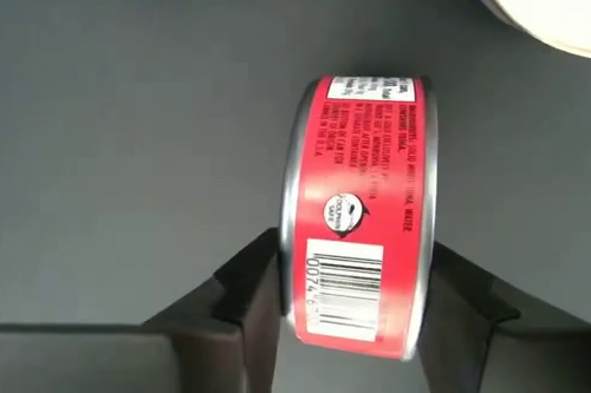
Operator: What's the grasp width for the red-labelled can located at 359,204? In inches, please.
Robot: About 1.3 inches, judging by the image.
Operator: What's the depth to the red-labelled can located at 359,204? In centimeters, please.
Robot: About 8.2 centimeters from the camera.
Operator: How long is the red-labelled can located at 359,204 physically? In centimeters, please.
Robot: Approximately 6.8 centimeters.
